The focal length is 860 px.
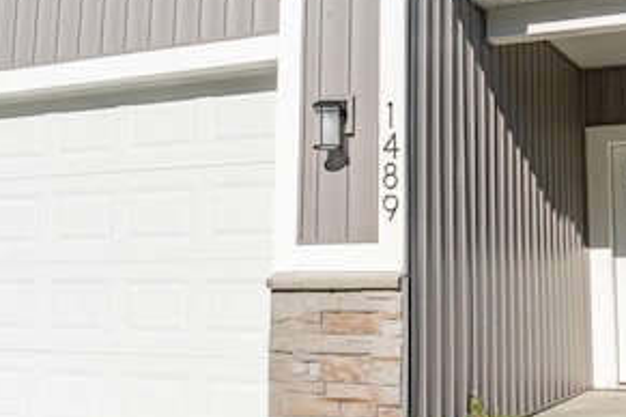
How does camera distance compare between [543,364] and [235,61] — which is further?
[543,364]

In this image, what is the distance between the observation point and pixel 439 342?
4590 mm

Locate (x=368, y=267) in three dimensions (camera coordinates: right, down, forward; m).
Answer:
(0.29, 0.30, 4.33)

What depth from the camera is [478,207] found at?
5.16 metres

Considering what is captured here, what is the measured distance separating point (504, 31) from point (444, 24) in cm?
69

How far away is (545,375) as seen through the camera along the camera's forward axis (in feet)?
19.9

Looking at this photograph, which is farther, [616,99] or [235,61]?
[616,99]

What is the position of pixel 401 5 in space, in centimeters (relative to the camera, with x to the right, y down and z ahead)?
(46, -105, 436)

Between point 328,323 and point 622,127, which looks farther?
point 622,127

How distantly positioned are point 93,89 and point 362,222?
2.15 meters

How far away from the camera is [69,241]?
18.6 ft

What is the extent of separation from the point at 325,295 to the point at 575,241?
323 centimetres

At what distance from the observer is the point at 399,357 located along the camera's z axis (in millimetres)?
4187

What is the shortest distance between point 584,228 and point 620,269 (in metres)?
0.47

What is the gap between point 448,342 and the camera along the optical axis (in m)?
4.69

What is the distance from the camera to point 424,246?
4461 mm

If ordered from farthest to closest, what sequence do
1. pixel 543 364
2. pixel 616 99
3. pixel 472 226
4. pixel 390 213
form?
pixel 616 99 > pixel 543 364 > pixel 472 226 > pixel 390 213

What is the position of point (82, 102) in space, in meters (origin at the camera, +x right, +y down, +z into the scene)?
(-1.45, -0.69, 5.68)

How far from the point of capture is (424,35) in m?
4.59

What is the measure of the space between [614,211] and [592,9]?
2623mm

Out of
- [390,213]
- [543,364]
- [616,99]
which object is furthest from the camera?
[616,99]

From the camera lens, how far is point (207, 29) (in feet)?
16.5

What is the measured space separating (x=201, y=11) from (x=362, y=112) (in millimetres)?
1279
